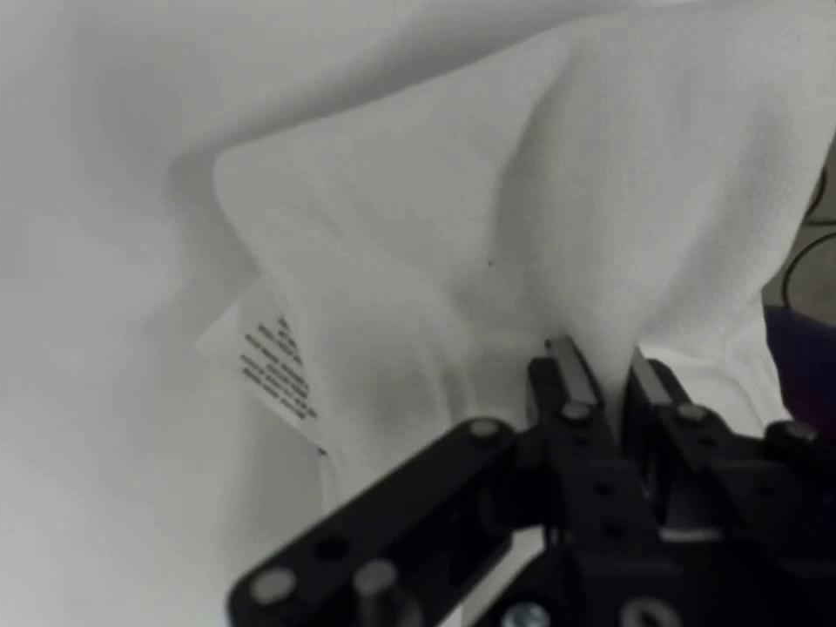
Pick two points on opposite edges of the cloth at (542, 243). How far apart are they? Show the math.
True span ≈ 12.9 cm
Endpoints: (274, 286), (805, 202)
Apparent span = √((805 - 274)² + (286 - 202)²) = 538 px
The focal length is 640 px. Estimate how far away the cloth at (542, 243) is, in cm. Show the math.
Distance from the camera = focal length · true span / apparent span = 640 · 12.9 / 538 = 15.3 cm
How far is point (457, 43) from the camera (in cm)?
17.9
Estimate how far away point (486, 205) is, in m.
0.155
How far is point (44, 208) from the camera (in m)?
0.181
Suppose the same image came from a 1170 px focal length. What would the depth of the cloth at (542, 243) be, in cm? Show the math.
Distance from the camera = focal length · true span / apparent span = 1170 · 12.9 / 538 = 28.1 cm
